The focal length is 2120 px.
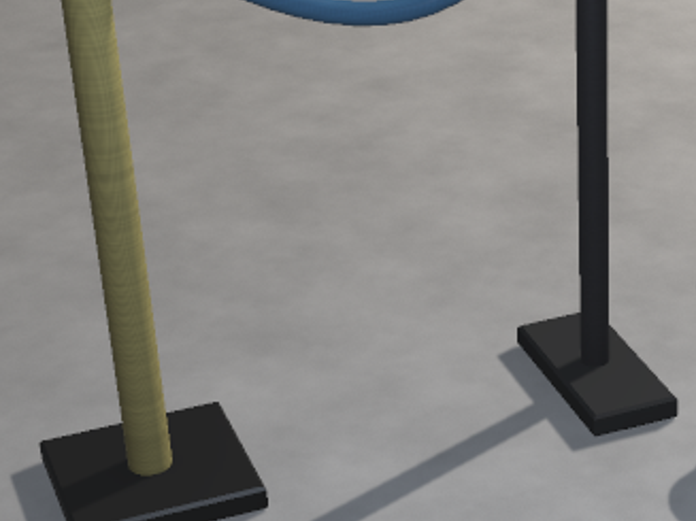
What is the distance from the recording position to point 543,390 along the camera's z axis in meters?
1.254

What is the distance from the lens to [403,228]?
57.17 inches

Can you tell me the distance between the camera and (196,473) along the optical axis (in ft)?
3.851

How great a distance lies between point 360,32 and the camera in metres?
1.771

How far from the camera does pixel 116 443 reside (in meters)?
1.207

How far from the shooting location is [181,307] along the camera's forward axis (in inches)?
54.09

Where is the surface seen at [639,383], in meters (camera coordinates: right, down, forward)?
(0.169, 0.072, 1.224)

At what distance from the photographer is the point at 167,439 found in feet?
3.853

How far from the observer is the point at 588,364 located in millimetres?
1245

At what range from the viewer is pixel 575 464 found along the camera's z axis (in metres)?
1.181
